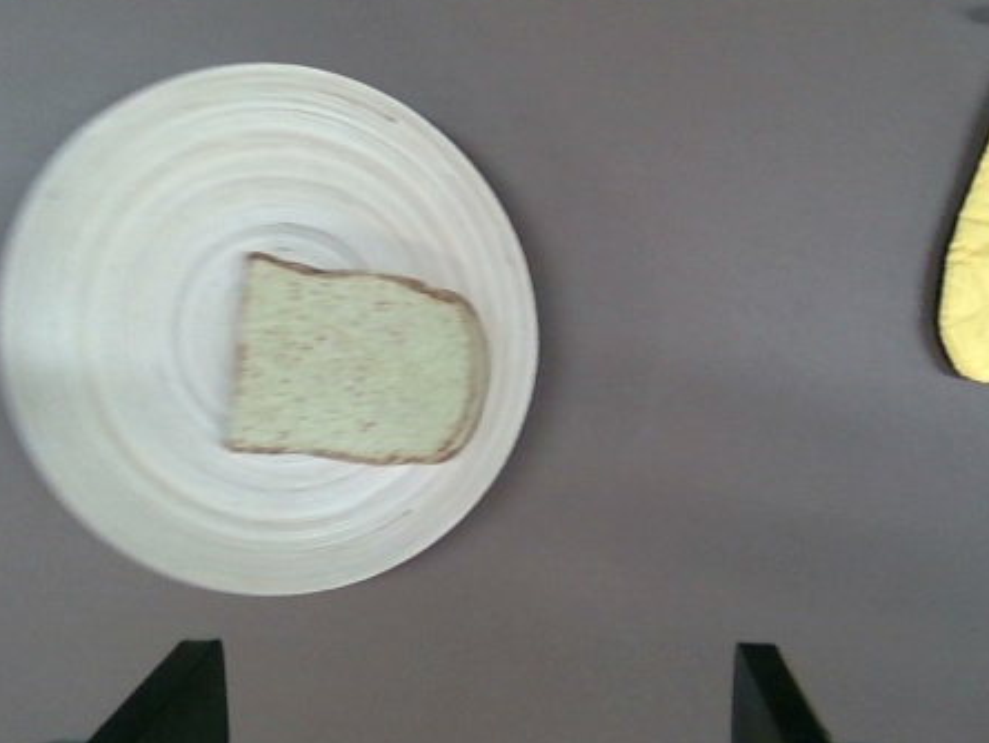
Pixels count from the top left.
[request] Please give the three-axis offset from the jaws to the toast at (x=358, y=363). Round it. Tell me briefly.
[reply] 9 cm left, 3 cm up and 34 cm forward, gripper frame.
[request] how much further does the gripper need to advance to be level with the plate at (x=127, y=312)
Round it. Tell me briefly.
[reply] Roughly 35 cm.
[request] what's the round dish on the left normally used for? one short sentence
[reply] It's normally used for holding or serving food.
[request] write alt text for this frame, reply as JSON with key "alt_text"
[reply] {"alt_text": "Overhead view of a slice of bread on a round whitish plate on a grey surface, with part of a yellow item at the right edge and two dark gripper fingers at the bottom"}
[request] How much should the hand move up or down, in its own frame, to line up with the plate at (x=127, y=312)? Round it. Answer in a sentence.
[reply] Nudge it 6 cm up.
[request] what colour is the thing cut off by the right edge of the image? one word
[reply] Yellow
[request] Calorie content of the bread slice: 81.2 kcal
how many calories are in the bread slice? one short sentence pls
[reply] The bread slice has 81.2 kcal.
